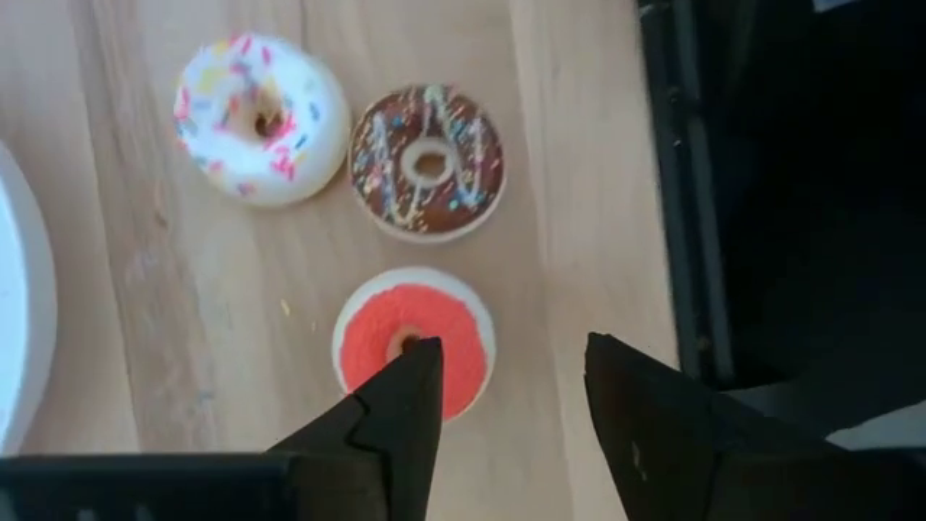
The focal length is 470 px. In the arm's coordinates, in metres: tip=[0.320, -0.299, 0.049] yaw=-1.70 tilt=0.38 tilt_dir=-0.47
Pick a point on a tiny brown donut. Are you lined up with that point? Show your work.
Tiny brown donut: at (426, 122)
Where the gripper would land: (487, 329)
Offset right in the picture ≈ -0.018 m
Offset up in the picture ≈ 0.062 m
Picture right, in the arm's axes = (cos(yaw), sin(yaw)) = (cos(-1.70), sin(-1.70)) = (-0.129, -0.992)
Picture up, in the arm's axes = (-sin(yaw), cos(yaw)) = (0.992, -0.129)
Move = offset right × picture right + offset up × picture up = -0.018 × (-0.129, -0.992) + 0.062 × (0.992, -0.129) = (0.064, 0.010) m
Goal = tip + move = (0.320, -0.299) + (0.064, 0.010) = (0.384, -0.289) m
Distance to move = √(0.064² + 0.010²) = 0.065 m
Lined up (within 0.02 m)? 0.065 ≥ 0.02, so no
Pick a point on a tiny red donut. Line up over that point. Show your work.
Tiny red donut: at (415, 306)
Where the gripper would land: (487, 329)
Offset right in the picture ≈ -0.021 m
Offset up in the picture ≈ 0.007 m
Picture right, in the arm's axes = (cos(yaw), sin(yaw)) = (cos(-1.70), sin(-1.70)) = (-0.129, -0.992)
Picture up, in the arm's axes = (-sin(yaw), cos(yaw)) = (0.992, -0.129)
Move = offset right × picture right + offset up × picture up = -0.021 × (-0.129, -0.992) + 0.007 × (0.992, -0.129) = (0.010, 0.020) m
Goal = tip + move = (0.320, -0.299) + (0.010, 0.020) = (0.330, -0.279) m
Distance to move = √(0.010² + 0.020²) = 0.022 m
Already lined up (within 0.02 m)? 0.022 ≥ 0.02, so no
